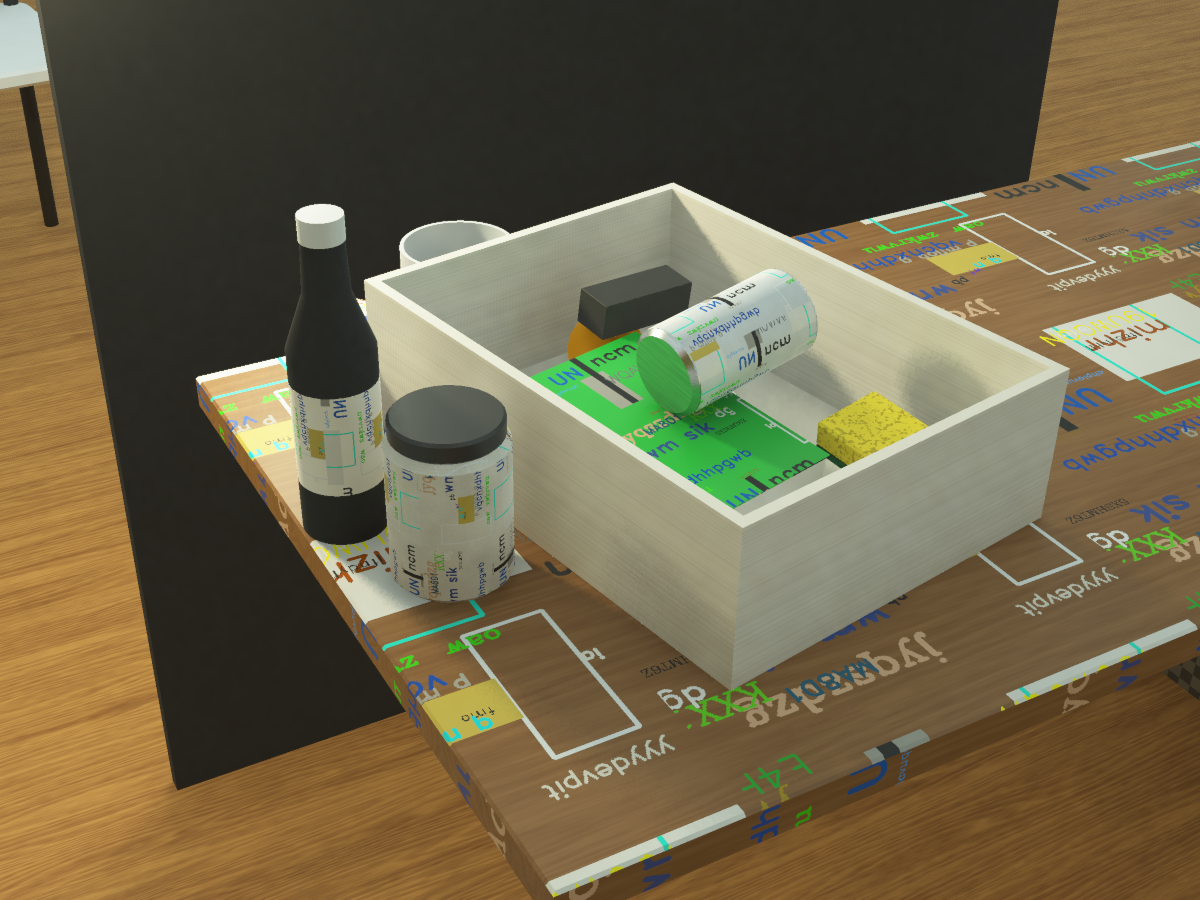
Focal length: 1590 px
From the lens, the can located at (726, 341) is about 1.09 m away.
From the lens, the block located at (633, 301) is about 1.20 m away.
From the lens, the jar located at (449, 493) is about 0.98 m away.
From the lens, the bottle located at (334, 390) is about 1.02 m away.
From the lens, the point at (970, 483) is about 1.04 m away.
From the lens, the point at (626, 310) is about 1.20 m away.
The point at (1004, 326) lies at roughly 1.37 m from the camera.
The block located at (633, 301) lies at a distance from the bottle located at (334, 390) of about 0.28 m.
